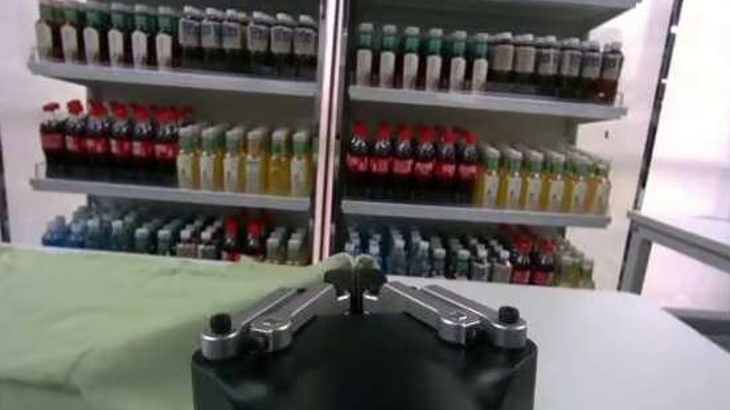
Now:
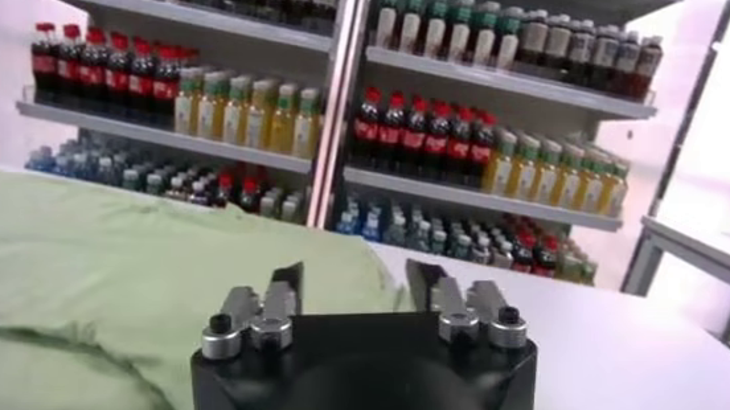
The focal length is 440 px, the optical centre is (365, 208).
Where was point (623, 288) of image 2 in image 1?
[620, 281]
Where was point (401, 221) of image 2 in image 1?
[401, 244]
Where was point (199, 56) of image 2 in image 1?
[193, 114]
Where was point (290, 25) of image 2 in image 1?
[275, 76]
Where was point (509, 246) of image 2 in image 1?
[507, 255]
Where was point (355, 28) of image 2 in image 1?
[335, 71]
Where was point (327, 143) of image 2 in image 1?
[322, 180]
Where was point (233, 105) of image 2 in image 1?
[230, 156]
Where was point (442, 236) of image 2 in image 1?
[442, 253]
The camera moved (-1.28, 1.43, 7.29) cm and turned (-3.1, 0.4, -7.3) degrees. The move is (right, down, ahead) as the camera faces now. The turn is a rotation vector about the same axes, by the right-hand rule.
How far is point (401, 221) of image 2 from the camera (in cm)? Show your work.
In image 1: (401, 244)
Lens distortion: small
With the camera's turn undone = (401, 244) rotated by (3.1, -0.4, 7.3) degrees = (394, 224)
Shift in x = 394 − 401 = -7 px, too small to triangulate
Depth by eye ≈ 137.2 cm
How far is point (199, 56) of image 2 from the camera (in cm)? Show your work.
In image 1: (193, 114)
Lens distortion: small
With the camera's turn undone = (193, 114) rotated by (3.1, -0.4, 7.3) degrees = (202, 67)
Shift in y = 67 − 56 = 11 px
Pixels from centre = 67 − 208 = -141 px
Depth = (focal length × move down − pixels from centre × move ahead) ÷ shift = (440 × 1.43 − (-141) × 7.29) ÷ 11 = (629.2 − (-1027.89)) ÷ 11 = 1657.09 ÷ 11 = 150.6 cm
